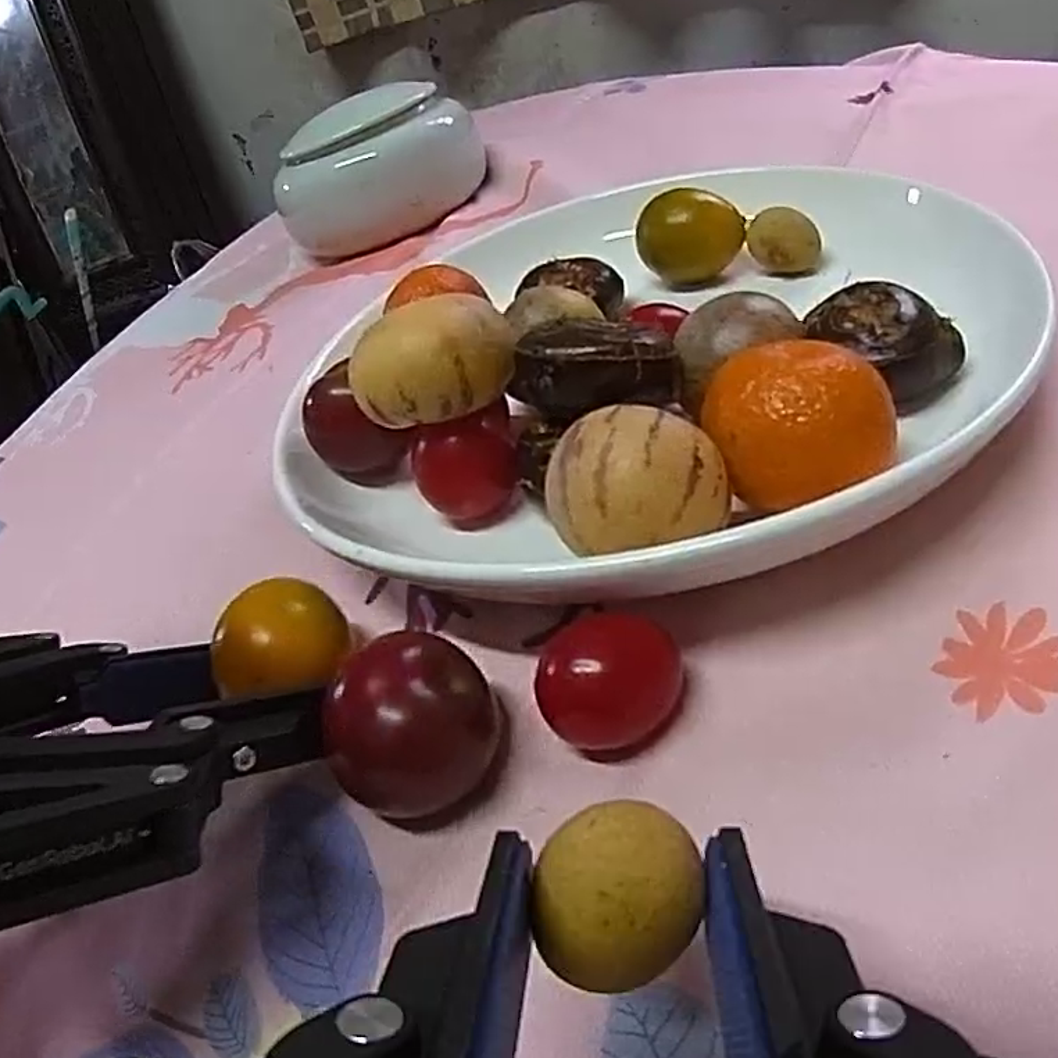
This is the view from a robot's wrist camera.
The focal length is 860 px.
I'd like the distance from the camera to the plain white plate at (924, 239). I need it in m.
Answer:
The plain white plate at (924, 239) sits about 0.274m away.
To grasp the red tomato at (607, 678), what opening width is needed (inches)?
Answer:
It's about 1.2in across.
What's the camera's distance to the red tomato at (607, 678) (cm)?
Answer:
I'd estimate 17.7cm.
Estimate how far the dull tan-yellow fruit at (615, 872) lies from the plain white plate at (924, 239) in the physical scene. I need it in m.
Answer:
It's about 0.266m.
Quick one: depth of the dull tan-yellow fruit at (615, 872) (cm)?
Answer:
It's roughly 10.9cm from the lens.
